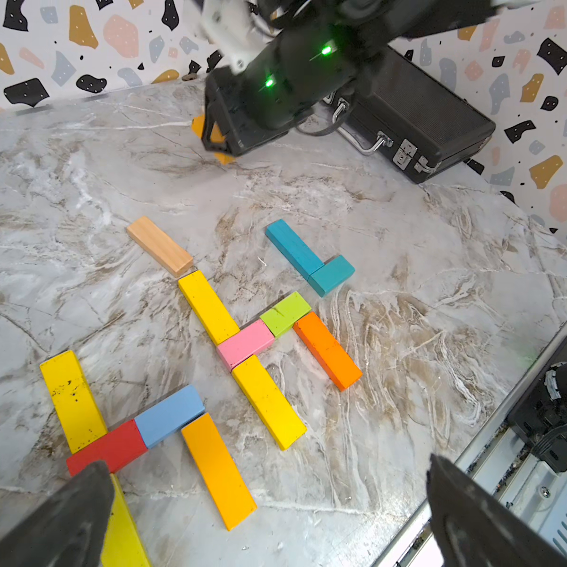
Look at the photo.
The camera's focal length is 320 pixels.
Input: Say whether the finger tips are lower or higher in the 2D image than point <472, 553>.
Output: In the 2D image, the finger tips appear higher than point <472, 553>.
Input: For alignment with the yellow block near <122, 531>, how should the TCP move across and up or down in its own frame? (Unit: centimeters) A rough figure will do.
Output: It's 12cm left and 19cm down in the gripper's frame.
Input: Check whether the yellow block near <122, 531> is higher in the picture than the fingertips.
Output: No.
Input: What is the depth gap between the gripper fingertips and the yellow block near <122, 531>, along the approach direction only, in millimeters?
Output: Roughly 85mm.
